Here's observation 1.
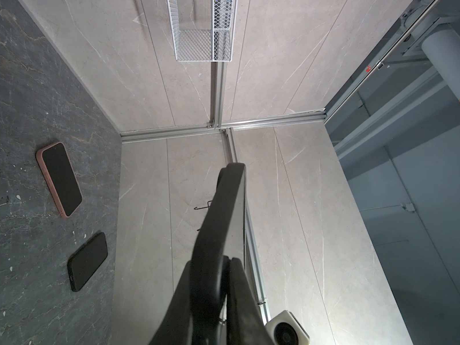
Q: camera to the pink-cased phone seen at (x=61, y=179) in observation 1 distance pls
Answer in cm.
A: It's roughly 38.6 centimetres from the lens.
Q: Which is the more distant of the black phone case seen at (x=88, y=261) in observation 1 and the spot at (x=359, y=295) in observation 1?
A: The spot at (x=359, y=295) in observation 1 sits farther back.
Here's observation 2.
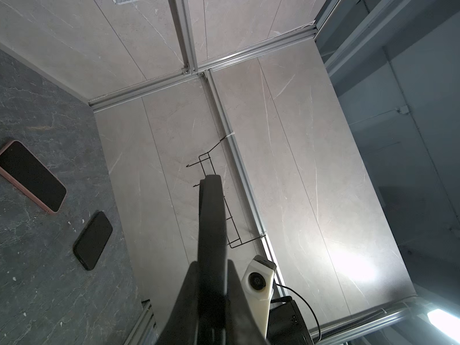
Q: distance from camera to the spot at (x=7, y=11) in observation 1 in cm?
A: 29.6 centimetres, roughly.
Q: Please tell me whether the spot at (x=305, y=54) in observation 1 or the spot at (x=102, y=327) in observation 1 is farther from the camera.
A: The farther one is the spot at (x=305, y=54) in observation 1.
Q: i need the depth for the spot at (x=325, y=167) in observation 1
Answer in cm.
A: 88.7 centimetres, roughly.
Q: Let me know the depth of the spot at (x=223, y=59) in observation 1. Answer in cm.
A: Around 45.0 centimetres.
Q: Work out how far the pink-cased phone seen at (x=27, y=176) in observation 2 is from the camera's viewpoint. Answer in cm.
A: 34.5 centimetres, roughly.
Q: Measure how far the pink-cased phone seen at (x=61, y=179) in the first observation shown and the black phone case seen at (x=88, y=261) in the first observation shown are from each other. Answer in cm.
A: Somewhere around 20.9 centimetres.
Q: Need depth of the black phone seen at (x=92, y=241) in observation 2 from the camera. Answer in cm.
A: That's 47.9 centimetres.
